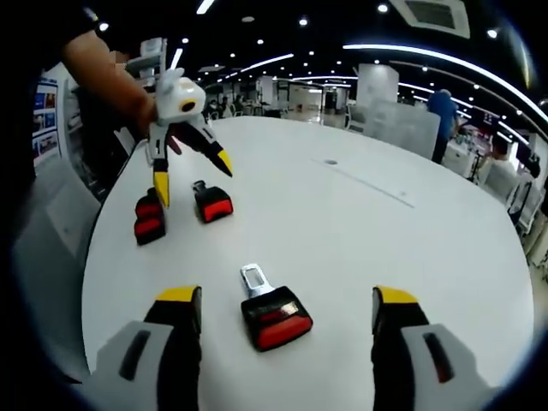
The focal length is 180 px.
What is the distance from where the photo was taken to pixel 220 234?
24.1 cm

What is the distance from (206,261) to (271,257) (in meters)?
0.078

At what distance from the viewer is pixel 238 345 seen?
122 millimetres

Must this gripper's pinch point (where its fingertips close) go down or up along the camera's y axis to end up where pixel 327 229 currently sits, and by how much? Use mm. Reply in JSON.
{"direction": "up", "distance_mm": 34}

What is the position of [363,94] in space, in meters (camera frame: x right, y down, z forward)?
(2.287, -3.227, 3.913)

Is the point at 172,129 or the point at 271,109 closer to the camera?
the point at 172,129

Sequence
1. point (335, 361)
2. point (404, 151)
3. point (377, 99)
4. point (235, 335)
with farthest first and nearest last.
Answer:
point (377, 99), point (404, 151), point (235, 335), point (335, 361)

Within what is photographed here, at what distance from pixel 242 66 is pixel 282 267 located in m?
6.920

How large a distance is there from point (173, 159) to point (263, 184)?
39.9 centimetres

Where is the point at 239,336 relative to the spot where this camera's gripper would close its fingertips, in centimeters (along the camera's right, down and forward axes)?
(-4.1, 5.0, 0.4)

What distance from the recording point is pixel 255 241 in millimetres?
230

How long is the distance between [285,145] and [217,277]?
546mm

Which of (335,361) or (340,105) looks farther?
(340,105)

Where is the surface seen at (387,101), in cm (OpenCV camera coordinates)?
(62.9, -64.7, 79.5)

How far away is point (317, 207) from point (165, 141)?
0.267 meters

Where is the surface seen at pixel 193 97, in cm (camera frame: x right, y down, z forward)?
(-12.5, -16.3, 20.1)

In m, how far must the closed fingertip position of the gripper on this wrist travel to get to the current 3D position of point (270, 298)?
0.022

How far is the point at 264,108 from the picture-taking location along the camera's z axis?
5.299 m

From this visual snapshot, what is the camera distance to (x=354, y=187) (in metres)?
0.362

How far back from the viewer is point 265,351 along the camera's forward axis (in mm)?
119

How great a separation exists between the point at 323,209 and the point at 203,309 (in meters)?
0.228

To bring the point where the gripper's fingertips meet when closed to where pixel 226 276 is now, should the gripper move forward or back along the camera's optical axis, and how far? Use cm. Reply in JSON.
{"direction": "forward", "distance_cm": 5.8}

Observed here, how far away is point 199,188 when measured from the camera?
33.8 centimetres

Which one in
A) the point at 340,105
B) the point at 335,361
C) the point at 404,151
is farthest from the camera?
the point at 340,105

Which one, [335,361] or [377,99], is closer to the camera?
[335,361]

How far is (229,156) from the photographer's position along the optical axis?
0.521 metres

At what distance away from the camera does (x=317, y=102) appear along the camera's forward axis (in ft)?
17.843
